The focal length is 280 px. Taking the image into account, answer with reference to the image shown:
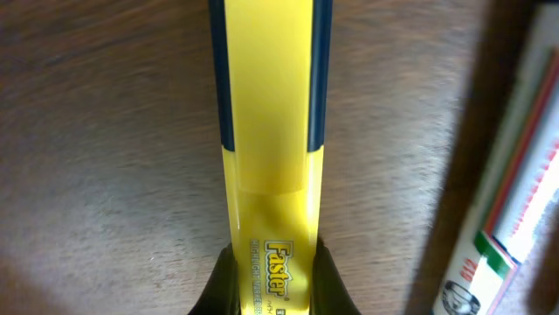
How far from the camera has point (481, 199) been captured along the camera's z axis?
0.071m

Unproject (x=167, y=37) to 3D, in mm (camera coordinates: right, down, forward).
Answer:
(-26, -29, 67)

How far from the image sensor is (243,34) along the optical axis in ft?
0.175

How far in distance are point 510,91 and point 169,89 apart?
0.084m

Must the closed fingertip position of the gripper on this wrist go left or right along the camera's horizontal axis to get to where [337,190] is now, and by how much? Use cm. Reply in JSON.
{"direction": "right", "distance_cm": 1.8}

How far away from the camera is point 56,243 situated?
104mm

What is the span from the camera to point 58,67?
2.88 inches

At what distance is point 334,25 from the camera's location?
0.063 metres

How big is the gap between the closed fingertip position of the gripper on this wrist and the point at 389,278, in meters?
0.040

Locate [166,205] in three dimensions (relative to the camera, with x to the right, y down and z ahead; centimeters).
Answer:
(-3.6, 1.6, 9.1)

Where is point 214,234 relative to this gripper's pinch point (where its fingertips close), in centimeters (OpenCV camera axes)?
(-2.1, -0.9, 0.1)

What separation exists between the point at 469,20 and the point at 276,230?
6.4 centimetres

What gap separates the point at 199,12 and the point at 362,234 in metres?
0.078

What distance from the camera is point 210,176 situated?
3.34 inches

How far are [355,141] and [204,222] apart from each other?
0.055 meters

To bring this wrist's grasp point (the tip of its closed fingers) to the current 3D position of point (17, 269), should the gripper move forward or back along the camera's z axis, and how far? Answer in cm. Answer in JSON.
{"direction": "forward", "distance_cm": 1.9}

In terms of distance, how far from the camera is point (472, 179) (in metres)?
0.078

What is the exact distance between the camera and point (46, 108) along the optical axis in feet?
0.259

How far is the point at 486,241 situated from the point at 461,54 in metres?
0.047

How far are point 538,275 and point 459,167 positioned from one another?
0.172ft

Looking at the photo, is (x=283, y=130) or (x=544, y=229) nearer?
(x=283, y=130)

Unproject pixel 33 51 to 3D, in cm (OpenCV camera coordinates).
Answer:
(-6.2, -2.7, 7.2)

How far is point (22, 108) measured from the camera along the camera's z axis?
0.079m
